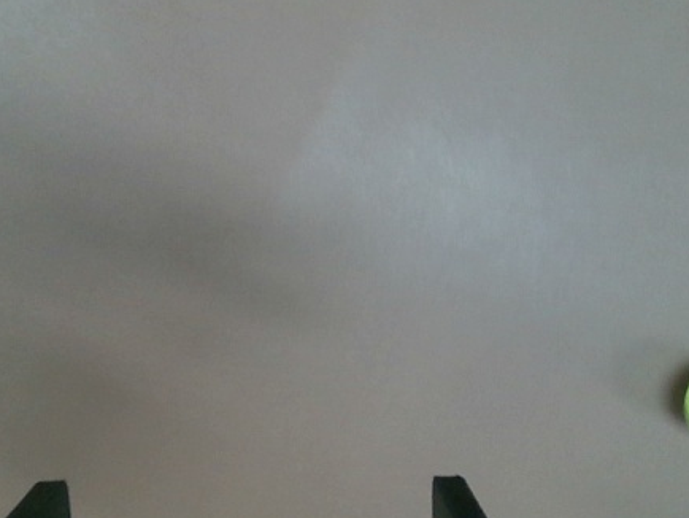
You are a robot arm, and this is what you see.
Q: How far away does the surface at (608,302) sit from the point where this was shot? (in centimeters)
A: 54.5
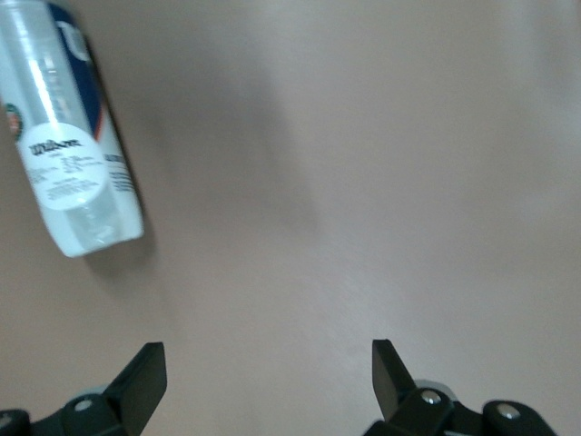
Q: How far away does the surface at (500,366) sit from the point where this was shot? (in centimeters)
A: 35.0
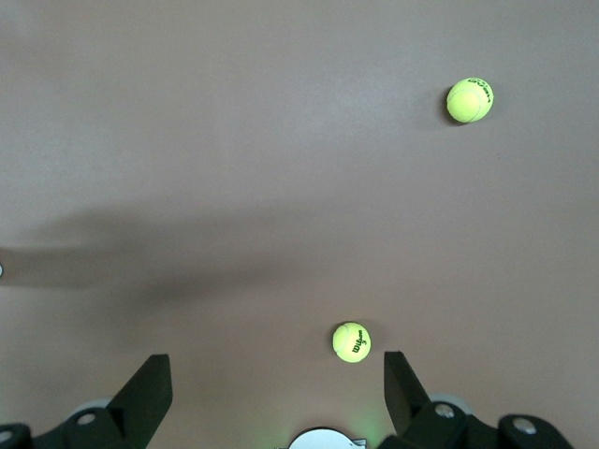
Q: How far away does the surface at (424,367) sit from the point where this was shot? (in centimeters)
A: 70.7
